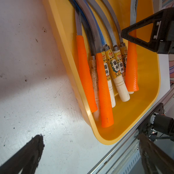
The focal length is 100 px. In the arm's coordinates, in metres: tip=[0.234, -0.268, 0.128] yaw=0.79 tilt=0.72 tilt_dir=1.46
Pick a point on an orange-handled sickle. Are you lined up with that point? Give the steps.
Orange-handled sickle: at (131, 66)
Spot straight below the gripper: (55, 111)
Gap right in the image ≈ 0.170 m
Gap up in the image ≈ 0.087 m
Image right, in the arm's axes = (cos(yaw), sin(yaw)) = (cos(0.79), sin(0.79)) = (0.704, 0.710)
Image up, in the arm's axes = (-sin(yaw), cos(yaw)) = (-0.710, 0.704)
Move = gap right · image right + gap up · image up = 0.170 · (0.704, 0.710) + 0.087 · (-0.710, 0.704) = (0.058, 0.182) m
Target = tip + move = (0.234, -0.268) + (0.058, 0.182) = (0.292, -0.086) m
Length of the move = √(0.058² + 0.182²) = 0.191 m
Lined up (within 0.02 m)? 0.191 ≥ 0.02, so no
